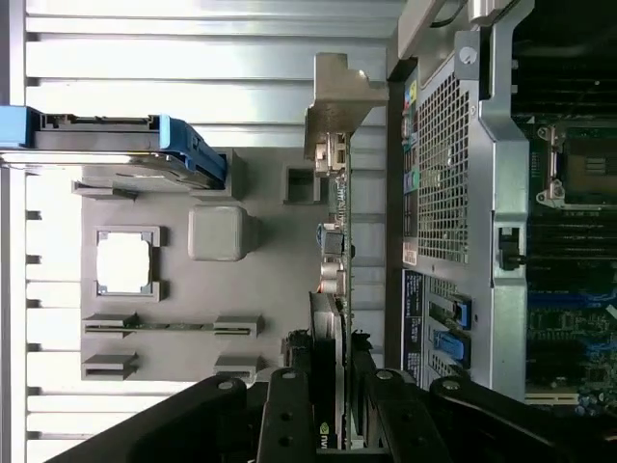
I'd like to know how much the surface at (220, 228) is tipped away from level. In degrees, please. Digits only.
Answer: 3
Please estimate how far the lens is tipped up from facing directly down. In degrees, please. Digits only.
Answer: 3
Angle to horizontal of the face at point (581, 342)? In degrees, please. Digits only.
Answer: 0
